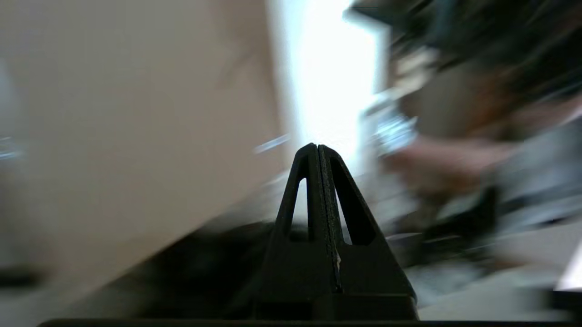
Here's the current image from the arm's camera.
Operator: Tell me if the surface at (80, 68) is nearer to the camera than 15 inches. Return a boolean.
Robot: True
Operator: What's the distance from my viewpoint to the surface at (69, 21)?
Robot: 9.1 inches
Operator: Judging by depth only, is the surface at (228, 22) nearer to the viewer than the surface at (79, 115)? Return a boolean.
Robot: False
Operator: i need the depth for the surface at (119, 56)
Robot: 10.3 inches
